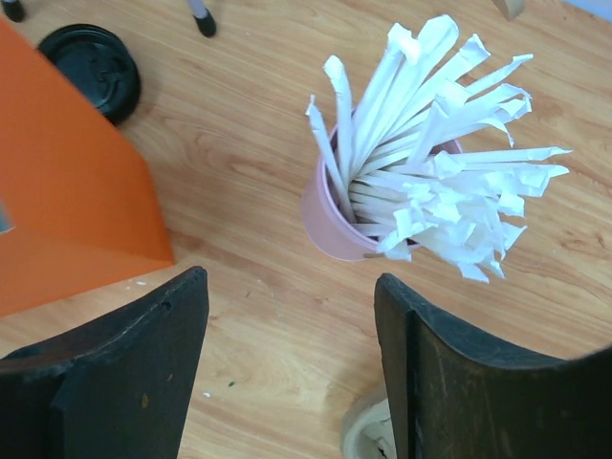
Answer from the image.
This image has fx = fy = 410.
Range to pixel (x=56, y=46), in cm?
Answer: 38.5 cm
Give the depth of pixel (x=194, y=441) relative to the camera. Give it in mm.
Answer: 391 mm
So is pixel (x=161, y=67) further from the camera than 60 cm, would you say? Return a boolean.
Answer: false
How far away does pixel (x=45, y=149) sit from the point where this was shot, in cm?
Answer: 20.0 cm
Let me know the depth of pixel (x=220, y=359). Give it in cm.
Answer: 40.3 cm
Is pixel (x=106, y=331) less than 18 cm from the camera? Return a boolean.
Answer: true
